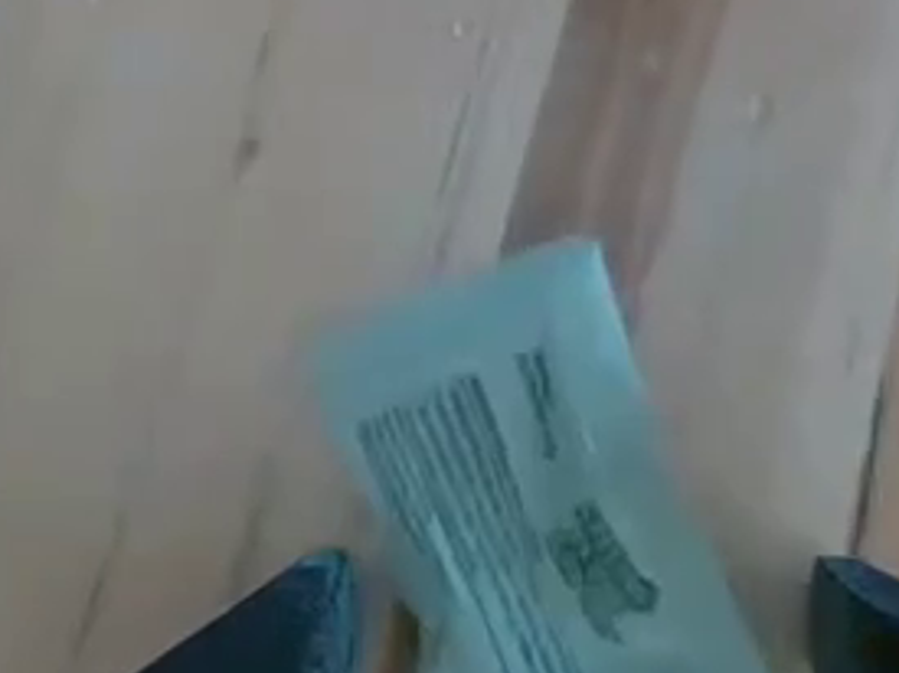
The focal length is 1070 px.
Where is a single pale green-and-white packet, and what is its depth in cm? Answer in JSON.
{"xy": [554, 560], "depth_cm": 10.7}
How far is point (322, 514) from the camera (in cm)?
11.1
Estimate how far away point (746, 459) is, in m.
0.11
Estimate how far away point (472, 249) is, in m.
0.12
